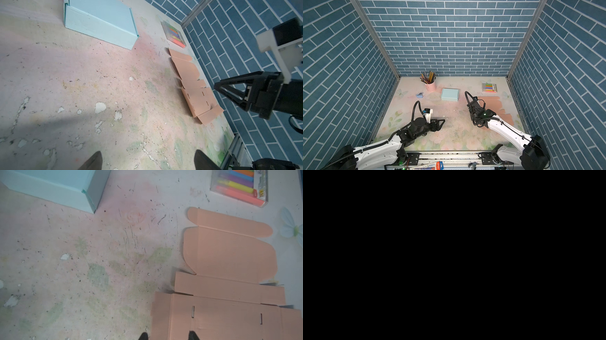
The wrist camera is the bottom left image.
Robot, is the box near (227, 320) under 0.4 metres from your finger tips?
yes
